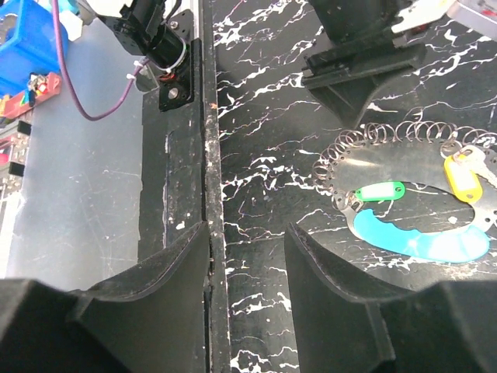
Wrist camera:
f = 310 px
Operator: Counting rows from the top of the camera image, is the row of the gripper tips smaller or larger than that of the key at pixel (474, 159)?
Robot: The row number is larger for the gripper tips.
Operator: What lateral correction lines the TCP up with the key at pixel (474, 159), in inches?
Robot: Best guess: 8.7 in right.
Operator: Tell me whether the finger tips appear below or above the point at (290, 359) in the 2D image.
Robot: The finger tips appear above the point at (290, 359) in the 2D image.
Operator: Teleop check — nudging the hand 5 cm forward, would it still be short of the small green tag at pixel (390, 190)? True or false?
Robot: True
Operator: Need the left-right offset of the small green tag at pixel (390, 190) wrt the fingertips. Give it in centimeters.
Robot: Roughly 15.2 cm right.
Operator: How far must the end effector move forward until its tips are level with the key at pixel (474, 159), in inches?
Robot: 5.1 in.
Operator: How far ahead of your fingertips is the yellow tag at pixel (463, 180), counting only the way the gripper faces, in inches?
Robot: About 4.4 in.
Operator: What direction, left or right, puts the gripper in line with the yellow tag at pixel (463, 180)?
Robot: It's right for the yellow tag at pixel (463, 180).
